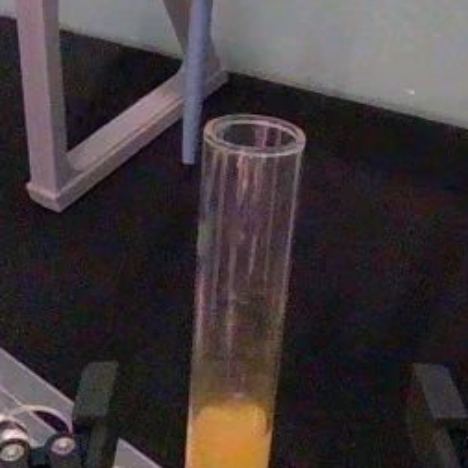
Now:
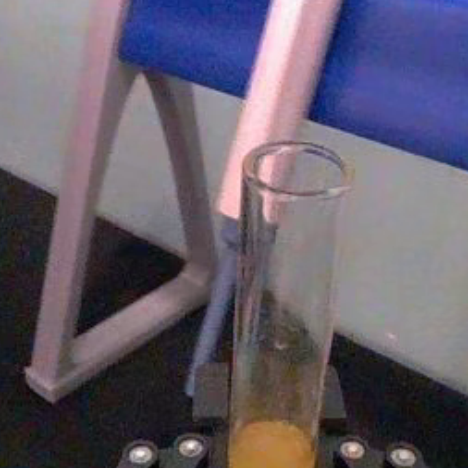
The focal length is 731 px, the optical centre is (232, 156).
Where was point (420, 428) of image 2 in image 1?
[451, 174]
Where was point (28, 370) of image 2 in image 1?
[29, 185]
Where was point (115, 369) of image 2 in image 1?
[120, 171]
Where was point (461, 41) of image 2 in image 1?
out of view
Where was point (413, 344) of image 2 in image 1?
[435, 95]
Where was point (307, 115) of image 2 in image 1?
out of view
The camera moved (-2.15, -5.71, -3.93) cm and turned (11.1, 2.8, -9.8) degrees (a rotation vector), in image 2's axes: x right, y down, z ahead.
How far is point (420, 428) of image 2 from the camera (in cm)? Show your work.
Match in image 1: (451, 174)
Lens distortion: small
Without the rotation = (451, 174) rotated by (-11.1, -2.8, 9.8) degrees = (400, 351)
Parallax in y = 351 - 428 = -77 px
Pixels from centre = 351 - 156 = 195 px
Depth = (focal length * move down - pixels from centre * move ahead) / parallax = (731 * (-5.71) - 195 * (-3.93)) / (-77) = (-4174.01 - (-766.35)) / (-77) = -3407.66 / (-77) = 44.3 cm
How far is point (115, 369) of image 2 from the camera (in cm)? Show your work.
Match in image 1: (120, 171)
Lens distortion: small
Without the rotation = (120, 171) rotated by (-11.1, -2.8, 9.8) degrees = (67, 292)
Parallax in y = 292 - 369 = -77 px
Pixels from centre = 292 - 156 = 136 px
Depth = (focal length * move down - pixels from centre * move ahead) / parallax = (731 * (-5.71) - 136 * (-3.93)) / (-77) = (-4174.01 - (-534.48)) / (-77) = -3639.53 / (-77) = 47.3 cm
